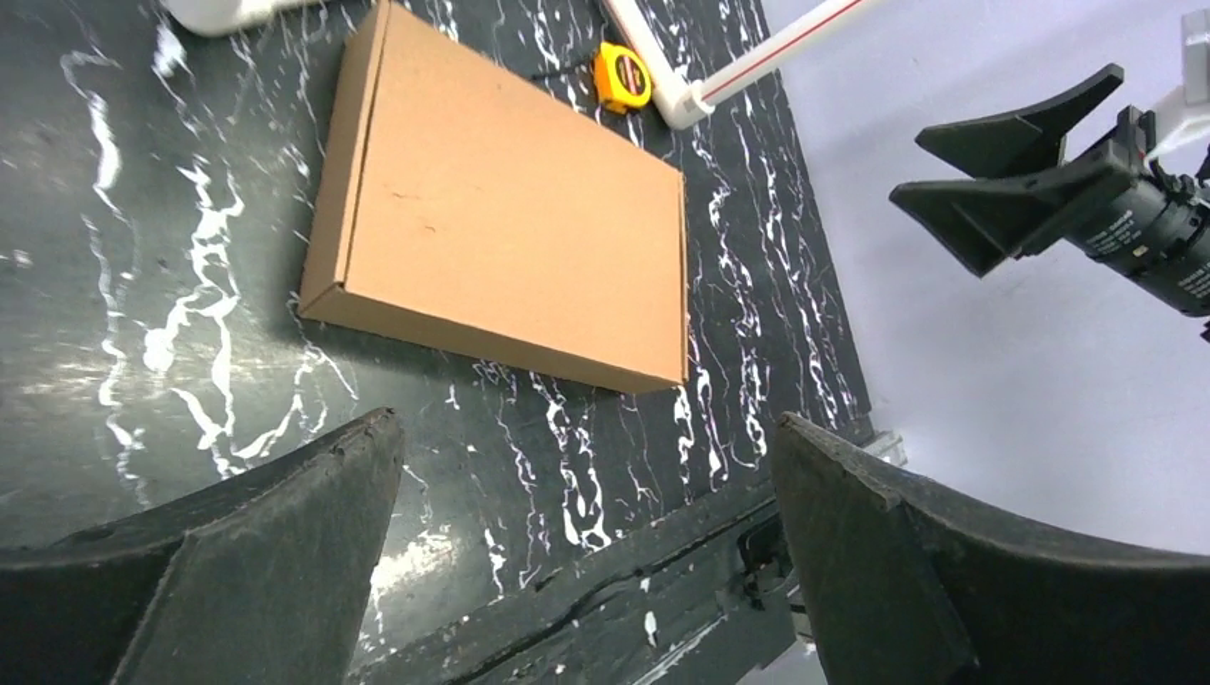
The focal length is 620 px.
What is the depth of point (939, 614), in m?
0.076
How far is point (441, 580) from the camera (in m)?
0.368
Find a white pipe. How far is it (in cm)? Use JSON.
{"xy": [784, 43], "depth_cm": 51.3}
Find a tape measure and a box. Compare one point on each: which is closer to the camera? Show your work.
Tape measure: at (619, 70), depth ≈ 55.4 cm
Box: at (497, 250), depth ≈ 36.9 cm
Compare the depths: 36.9 < 55.4
Closer: box
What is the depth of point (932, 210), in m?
0.407
